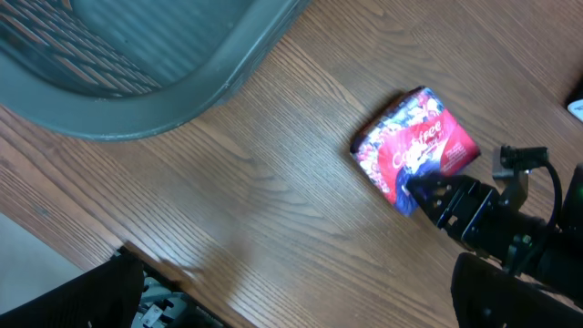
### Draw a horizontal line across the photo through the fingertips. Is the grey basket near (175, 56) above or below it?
Above.

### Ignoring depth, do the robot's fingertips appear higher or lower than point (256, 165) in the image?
Lower.

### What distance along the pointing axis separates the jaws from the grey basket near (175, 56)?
0.345 metres.

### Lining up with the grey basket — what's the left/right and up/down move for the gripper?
Left by 0.157 metres and up by 0.030 metres.

